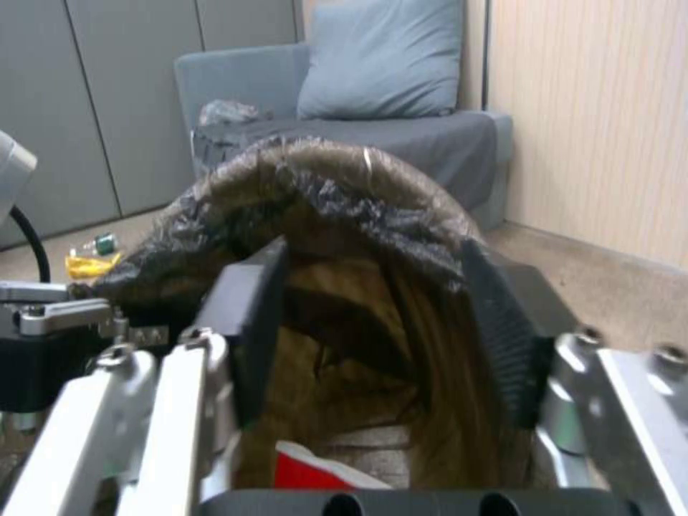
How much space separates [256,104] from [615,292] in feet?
5.679

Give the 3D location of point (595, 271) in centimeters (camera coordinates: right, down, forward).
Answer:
(65.7, 2.4, 91.3)

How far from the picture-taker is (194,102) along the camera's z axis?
5.868 feet

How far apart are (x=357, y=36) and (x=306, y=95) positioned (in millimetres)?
262

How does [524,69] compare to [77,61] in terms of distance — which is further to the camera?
[77,61]

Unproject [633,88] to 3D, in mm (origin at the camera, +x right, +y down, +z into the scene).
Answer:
(720, -321, 870)

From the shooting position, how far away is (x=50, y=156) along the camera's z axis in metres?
1.647

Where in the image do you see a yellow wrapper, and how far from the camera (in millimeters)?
[90, 266], 1272 millimeters

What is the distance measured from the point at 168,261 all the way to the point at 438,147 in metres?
0.819

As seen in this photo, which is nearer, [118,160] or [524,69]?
[524,69]

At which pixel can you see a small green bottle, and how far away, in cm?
(101, 245), 144.4 cm

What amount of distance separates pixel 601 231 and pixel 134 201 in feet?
6.833

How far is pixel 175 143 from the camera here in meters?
1.915

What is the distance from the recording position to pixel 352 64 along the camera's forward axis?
4.182 feet

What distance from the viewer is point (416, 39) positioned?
1.156 metres

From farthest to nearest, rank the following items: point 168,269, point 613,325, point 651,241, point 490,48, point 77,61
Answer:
point 77,61, point 490,48, point 651,241, point 613,325, point 168,269

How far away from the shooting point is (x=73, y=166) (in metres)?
1.701

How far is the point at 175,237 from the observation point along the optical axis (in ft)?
0.671

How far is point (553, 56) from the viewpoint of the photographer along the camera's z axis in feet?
3.283
